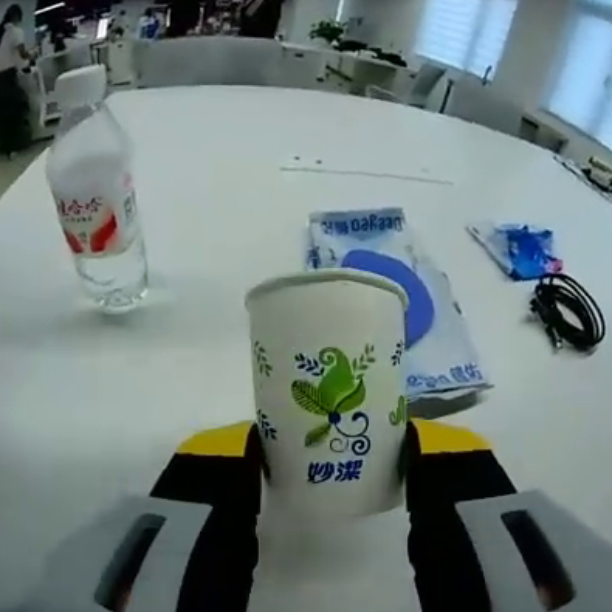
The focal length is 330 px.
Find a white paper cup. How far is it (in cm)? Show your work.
Location: (326, 326)
Edges: (254, 393), (402, 393)
Span in the image = 402 - 254 = 148 px
Actual span: about 4.9 cm
Distance from the camera = focal length * actual span / span in the image = 330 * 4.9 / 148 = 10.9 cm
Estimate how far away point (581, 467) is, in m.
0.184
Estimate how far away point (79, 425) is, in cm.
14.9
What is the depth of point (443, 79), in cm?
229.8
